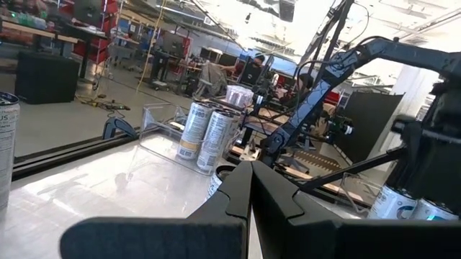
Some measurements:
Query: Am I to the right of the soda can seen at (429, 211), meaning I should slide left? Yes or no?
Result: no
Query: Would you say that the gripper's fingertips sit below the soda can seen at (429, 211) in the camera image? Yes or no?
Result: no
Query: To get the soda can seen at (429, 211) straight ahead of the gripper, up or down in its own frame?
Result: down
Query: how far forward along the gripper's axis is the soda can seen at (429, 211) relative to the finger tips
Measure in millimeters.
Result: 210
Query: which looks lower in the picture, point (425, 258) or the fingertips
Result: point (425, 258)
